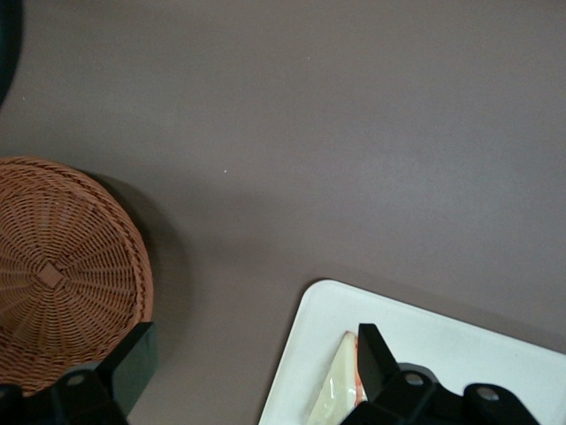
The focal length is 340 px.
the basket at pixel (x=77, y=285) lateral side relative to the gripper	left
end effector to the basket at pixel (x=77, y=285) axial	25.9 cm
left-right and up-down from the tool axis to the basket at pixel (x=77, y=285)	24.9 cm left, 7.8 cm down
